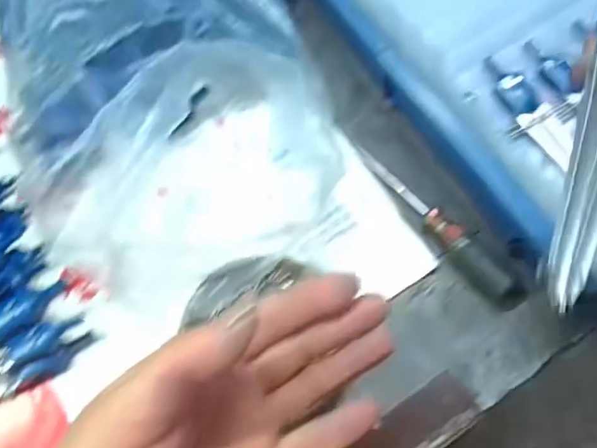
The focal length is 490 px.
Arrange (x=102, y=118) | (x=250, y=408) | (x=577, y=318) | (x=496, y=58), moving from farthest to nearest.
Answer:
(x=102, y=118), (x=577, y=318), (x=496, y=58), (x=250, y=408)

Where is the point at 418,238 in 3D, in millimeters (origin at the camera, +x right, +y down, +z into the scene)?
(89, 11, 356)

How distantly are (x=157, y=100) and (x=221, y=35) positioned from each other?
0.230ft

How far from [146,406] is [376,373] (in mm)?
207

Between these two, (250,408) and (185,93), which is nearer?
(250,408)

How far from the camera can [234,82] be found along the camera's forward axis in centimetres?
40.9

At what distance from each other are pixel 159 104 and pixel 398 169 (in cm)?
18.9

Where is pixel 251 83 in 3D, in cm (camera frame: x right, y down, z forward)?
(-3.7, -11.2, 39.6)

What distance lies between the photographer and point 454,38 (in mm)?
304

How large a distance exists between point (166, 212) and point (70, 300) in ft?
0.31

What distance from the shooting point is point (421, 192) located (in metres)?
0.38

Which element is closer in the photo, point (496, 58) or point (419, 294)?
point (496, 58)

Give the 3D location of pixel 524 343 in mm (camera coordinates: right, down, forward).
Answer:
(154, 82, 326)

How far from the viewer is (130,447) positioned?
159 mm

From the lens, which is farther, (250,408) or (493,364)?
(493,364)

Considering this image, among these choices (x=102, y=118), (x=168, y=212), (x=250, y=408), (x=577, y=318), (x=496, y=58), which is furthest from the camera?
(x=168, y=212)

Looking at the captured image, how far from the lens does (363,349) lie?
0.22 m

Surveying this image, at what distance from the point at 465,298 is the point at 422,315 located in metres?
0.03

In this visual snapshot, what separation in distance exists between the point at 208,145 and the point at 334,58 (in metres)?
0.13

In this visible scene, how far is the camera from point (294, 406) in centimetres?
20.9

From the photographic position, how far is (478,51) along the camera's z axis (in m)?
0.29

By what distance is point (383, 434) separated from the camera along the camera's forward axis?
0.32 m

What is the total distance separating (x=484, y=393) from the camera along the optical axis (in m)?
0.32
